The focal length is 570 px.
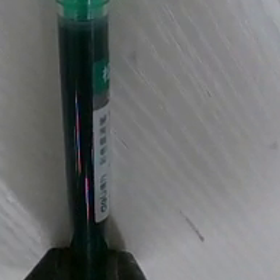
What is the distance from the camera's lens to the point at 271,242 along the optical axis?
147mm

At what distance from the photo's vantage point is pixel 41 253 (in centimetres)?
14.3

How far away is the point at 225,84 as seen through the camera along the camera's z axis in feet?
0.390

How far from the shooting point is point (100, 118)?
0.116 m

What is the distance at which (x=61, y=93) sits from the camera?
11.5 centimetres

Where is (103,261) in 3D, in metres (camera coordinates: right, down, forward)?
(-0.009, 0.031, 0.141)

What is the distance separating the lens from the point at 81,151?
119mm

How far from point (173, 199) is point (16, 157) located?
38mm

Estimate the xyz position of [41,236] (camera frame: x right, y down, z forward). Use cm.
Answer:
(-2.5, 2.4, 14.0)

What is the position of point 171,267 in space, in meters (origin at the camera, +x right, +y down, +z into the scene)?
(0.008, 0.034, 0.150)

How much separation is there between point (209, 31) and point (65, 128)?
0.113ft

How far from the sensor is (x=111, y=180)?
130 millimetres

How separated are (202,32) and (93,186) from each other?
4.0 cm

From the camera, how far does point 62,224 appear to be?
138 millimetres

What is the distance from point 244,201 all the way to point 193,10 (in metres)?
0.051

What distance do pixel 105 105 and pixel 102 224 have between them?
3.2 centimetres

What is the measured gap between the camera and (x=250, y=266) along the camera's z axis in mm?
152
